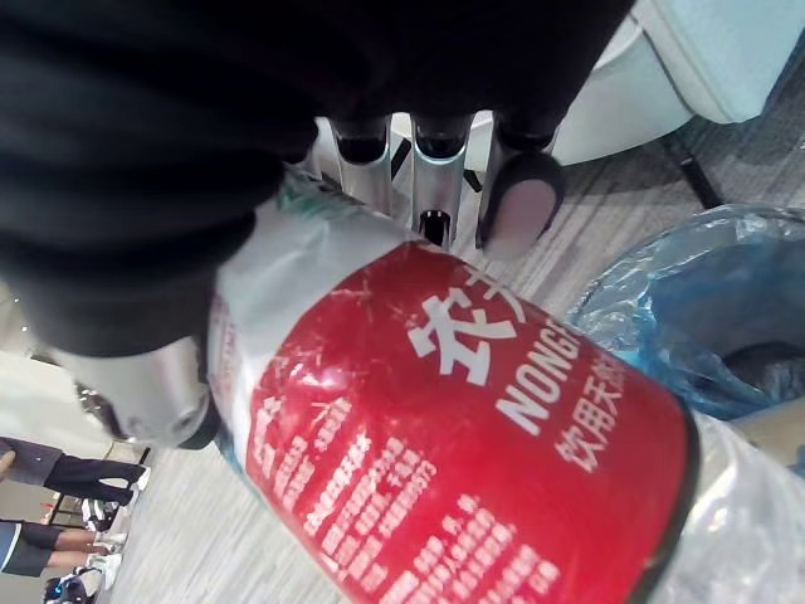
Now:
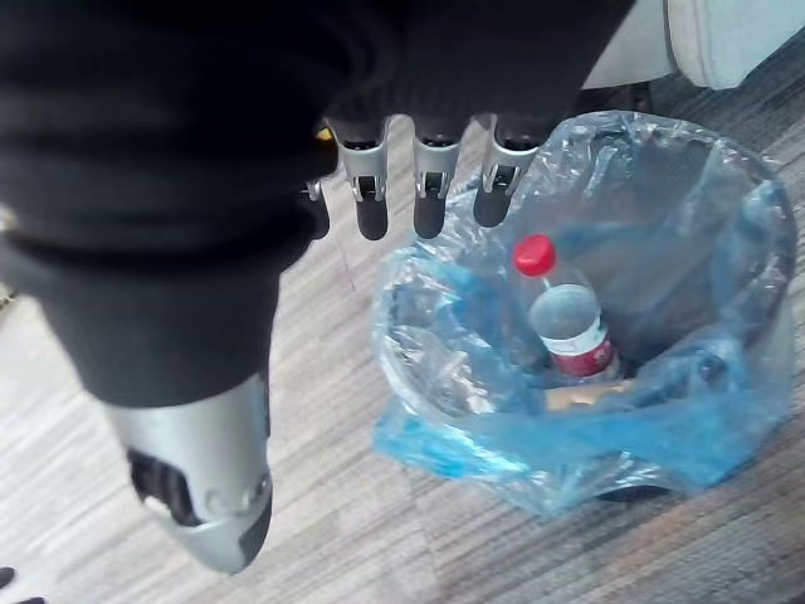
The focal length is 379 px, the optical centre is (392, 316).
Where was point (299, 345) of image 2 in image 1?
hidden
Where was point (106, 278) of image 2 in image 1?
on the gripper
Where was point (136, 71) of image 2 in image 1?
on the gripper
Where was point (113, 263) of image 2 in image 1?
on the gripper
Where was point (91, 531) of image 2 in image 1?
out of view
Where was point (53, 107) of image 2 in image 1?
on the gripper
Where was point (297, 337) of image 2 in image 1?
hidden
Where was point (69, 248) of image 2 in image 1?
on the gripper
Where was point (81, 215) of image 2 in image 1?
on the gripper
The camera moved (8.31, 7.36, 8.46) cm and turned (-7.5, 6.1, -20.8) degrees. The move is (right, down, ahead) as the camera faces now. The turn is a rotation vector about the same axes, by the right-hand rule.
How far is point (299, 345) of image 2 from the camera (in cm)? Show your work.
Same point in image 1: hidden, so can't triangulate
Estimated depth ≈ 82.7 cm
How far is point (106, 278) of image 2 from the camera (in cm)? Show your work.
Same point in image 1: it moves with the camera, so can't triangulate
Estimated depth ≈ 5.2 cm
